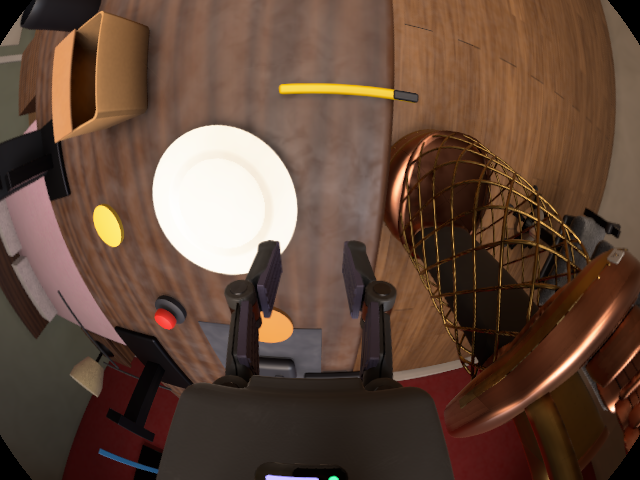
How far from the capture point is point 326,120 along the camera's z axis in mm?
218

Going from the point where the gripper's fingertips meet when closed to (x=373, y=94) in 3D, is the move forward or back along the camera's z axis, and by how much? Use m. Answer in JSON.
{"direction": "forward", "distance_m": 0.061}

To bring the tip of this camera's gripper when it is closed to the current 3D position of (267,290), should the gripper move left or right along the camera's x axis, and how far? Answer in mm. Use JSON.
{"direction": "left", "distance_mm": 21}

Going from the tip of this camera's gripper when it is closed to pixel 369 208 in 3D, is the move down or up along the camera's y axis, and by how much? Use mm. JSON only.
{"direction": "up", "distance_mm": 56}

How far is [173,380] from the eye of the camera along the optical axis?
519 mm

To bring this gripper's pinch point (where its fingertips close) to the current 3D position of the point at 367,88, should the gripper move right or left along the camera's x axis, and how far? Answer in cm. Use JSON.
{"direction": "right", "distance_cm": 5.4}

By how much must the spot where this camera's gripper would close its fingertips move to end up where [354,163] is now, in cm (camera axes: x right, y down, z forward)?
(4.4, -10.4, 10.7)

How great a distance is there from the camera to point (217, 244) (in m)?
0.286

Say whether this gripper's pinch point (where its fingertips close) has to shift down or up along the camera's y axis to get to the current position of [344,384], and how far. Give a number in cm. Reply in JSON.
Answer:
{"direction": "down", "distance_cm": 2.2}

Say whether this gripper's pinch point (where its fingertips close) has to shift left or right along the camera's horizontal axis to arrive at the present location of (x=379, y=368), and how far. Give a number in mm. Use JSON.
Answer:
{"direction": "right", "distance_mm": 27}

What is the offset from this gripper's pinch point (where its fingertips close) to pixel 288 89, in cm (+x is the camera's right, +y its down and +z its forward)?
(-2.7, -17.1, 5.9)

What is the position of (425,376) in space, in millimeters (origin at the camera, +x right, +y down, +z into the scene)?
(1076, 1392, 1837)

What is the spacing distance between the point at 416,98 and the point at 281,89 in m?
0.143

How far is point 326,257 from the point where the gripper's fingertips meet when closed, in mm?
169

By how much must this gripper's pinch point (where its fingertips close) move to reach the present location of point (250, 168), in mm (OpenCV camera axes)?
(-72, -97, 99)

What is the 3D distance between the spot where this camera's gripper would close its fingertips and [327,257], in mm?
170

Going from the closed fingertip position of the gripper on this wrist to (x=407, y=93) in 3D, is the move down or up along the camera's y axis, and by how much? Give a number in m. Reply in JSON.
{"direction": "up", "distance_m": 0.173}

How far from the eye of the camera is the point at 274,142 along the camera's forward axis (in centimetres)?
22.9
